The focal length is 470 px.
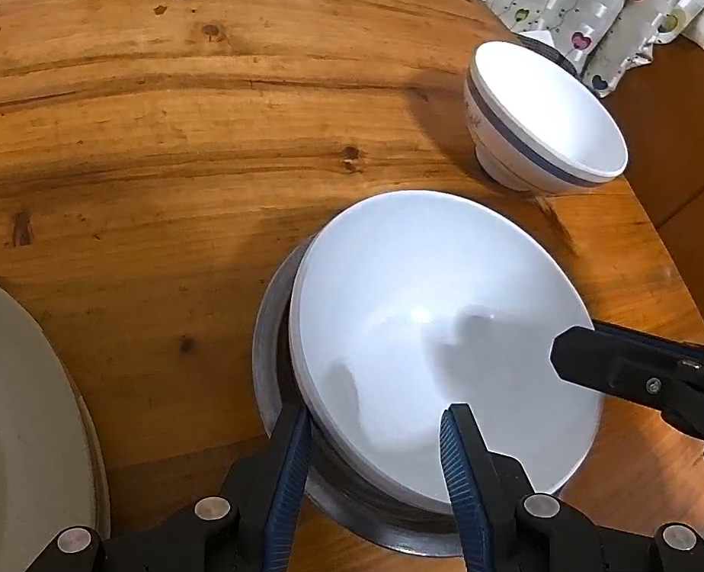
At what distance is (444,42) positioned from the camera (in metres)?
0.365

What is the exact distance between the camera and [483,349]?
0.175 m

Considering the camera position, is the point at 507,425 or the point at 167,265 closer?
the point at 507,425

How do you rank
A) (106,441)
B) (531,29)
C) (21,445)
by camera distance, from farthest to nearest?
(531,29) → (106,441) → (21,445)

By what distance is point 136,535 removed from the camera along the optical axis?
0.072m

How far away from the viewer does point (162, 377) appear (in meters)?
0.165

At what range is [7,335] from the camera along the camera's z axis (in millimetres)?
121

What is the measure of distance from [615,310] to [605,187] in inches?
4.90

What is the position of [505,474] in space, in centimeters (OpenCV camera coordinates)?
(3.2, 4.0, 8.9)

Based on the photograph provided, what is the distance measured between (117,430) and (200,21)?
0.271 meters

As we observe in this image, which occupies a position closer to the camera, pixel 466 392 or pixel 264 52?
pixel 466 392

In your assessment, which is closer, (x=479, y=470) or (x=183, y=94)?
(x=479, y=470)

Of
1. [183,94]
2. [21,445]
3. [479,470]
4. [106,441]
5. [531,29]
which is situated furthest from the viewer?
[531,29]

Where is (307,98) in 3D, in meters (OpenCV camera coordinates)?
(-0.028, -0.114, 0.267)

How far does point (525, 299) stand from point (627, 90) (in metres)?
0.999

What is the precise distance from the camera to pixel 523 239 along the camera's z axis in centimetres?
17.8

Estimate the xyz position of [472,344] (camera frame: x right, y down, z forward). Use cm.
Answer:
(4.7, 2.2, 17.6)

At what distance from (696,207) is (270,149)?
0.955m

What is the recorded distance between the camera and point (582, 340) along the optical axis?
0.142 metres

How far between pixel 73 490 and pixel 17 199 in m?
0.142

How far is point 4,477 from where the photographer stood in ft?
0.349

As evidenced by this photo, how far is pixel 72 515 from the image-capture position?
106 mm

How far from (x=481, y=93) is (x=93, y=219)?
20.4 cm
